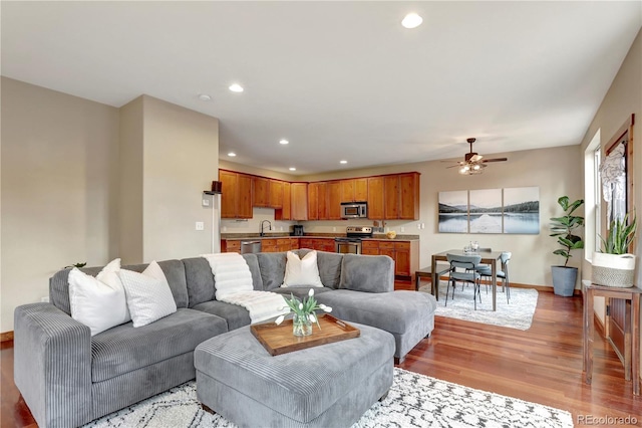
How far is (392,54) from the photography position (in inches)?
107

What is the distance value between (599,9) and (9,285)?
5.57 m

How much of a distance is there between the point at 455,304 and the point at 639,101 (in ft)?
10.5

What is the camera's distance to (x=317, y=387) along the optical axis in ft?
5.17

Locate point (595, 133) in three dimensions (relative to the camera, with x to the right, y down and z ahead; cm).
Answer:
(362, -107, 420)

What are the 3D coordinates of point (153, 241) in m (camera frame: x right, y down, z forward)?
(-1.94, 0.32, 3.69)

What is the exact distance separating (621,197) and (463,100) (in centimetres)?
177

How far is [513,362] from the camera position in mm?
2812

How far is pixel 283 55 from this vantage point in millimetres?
2760

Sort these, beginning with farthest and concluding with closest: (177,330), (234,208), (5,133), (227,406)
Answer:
(234,208) > (5,133) > (177,330) > (227,406)

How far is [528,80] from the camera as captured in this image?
3172mm

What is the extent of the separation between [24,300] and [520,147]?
24.7 feet

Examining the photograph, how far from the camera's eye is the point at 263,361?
1755mm

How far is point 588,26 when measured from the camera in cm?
231

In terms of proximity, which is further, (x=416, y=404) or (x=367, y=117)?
(x=367, y=117)

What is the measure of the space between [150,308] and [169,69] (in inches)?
85.7

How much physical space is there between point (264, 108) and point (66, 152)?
232cm

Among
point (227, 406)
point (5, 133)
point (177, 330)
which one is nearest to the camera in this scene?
point (227, 406)

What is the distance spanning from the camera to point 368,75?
10.2 feet

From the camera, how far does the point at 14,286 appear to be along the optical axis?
329 cm

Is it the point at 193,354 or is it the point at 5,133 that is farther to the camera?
the point at 5,133

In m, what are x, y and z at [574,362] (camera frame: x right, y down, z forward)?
(2.22, 1.30, 2.79)

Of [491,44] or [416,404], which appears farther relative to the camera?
[491,44]
